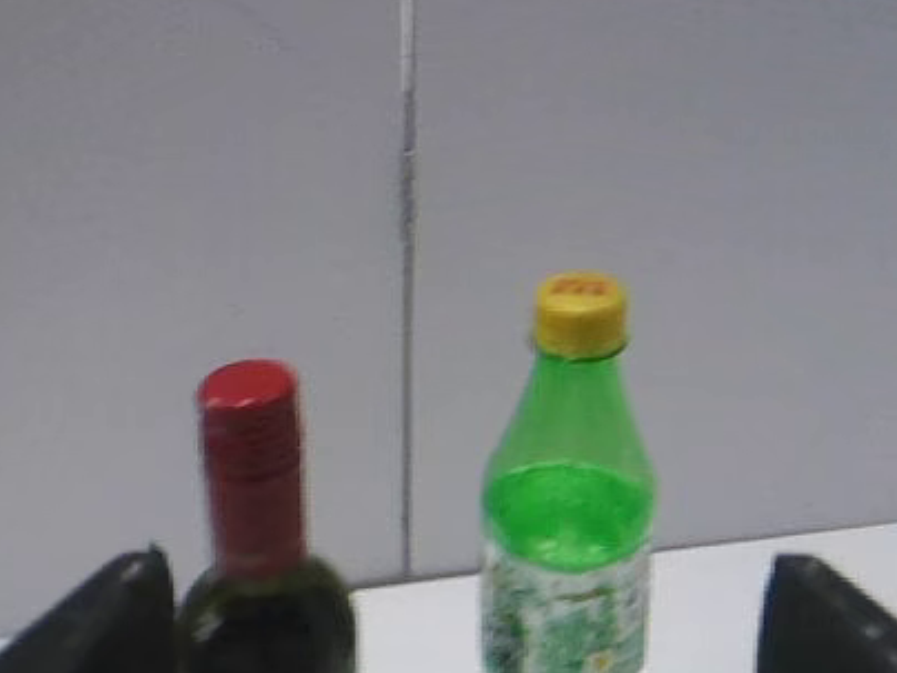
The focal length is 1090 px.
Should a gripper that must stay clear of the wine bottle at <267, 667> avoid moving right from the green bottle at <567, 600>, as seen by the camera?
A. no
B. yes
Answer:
A
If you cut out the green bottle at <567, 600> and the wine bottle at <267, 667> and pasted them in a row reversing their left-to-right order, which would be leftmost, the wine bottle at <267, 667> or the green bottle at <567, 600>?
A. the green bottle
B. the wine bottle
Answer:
A
